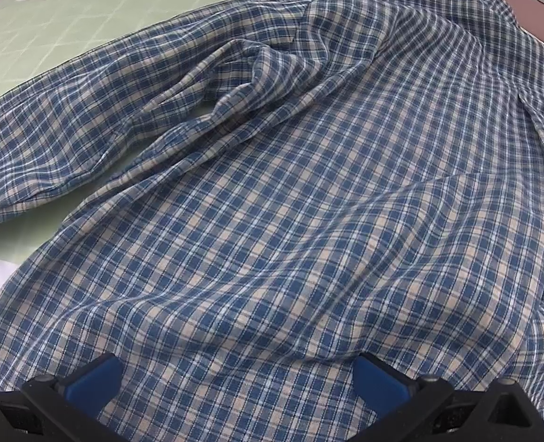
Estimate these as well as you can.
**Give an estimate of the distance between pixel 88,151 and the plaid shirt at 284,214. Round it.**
Around 10 cm, point to point.

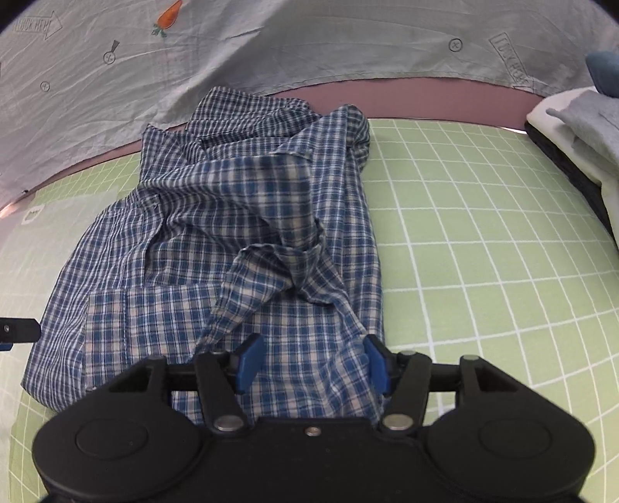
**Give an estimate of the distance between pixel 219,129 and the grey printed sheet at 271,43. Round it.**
Around 15 cm, point to point.

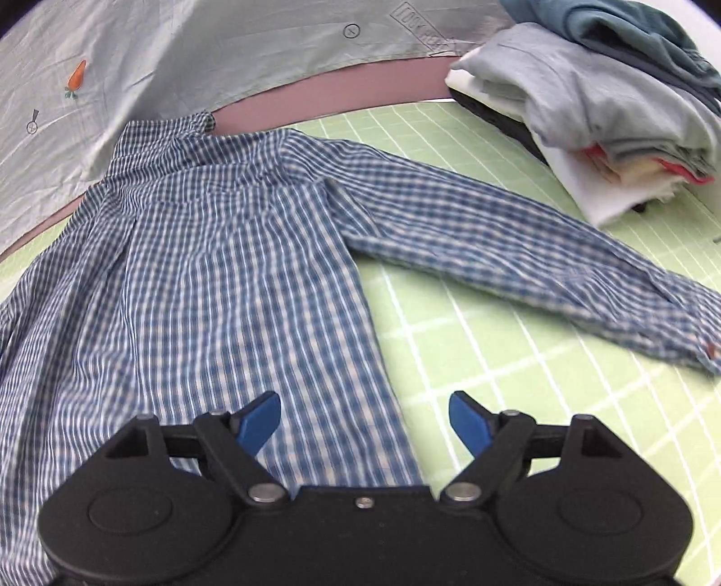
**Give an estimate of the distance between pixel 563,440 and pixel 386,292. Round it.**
Around 17 cm, point to point.

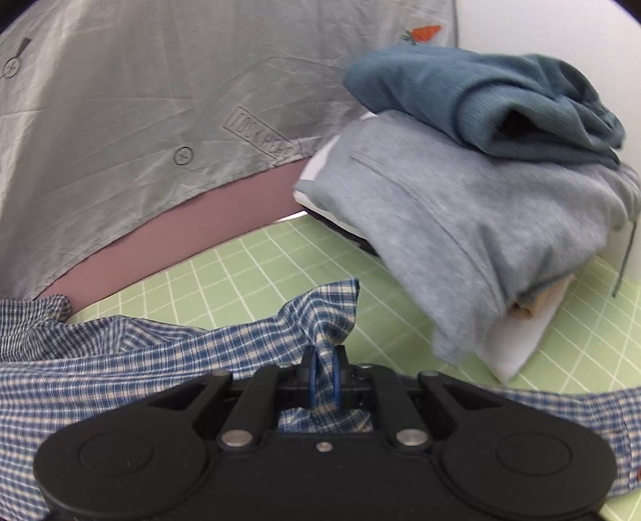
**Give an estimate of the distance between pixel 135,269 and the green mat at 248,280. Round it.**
Around 18 cm, point to point.

